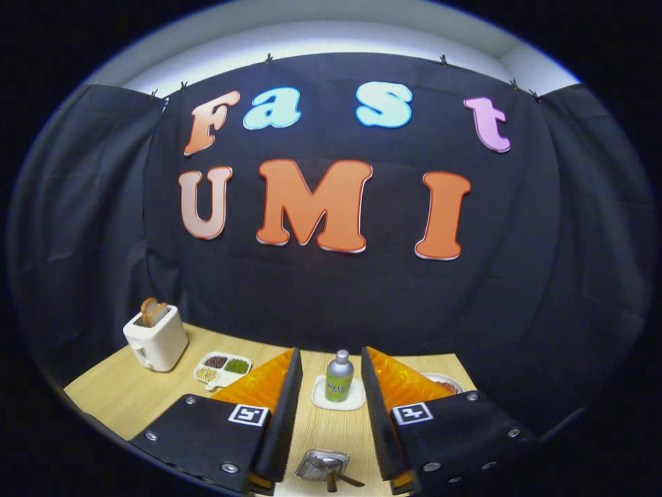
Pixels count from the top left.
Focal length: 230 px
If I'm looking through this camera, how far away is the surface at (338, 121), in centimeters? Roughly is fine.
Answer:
About 62 centimeters.
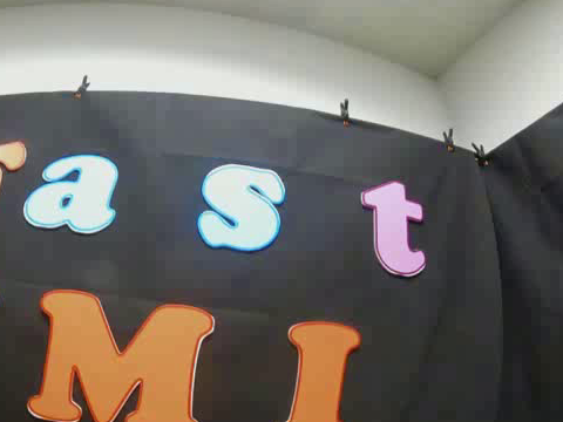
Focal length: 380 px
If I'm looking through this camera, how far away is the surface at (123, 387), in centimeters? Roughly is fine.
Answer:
About 61 centimeters.
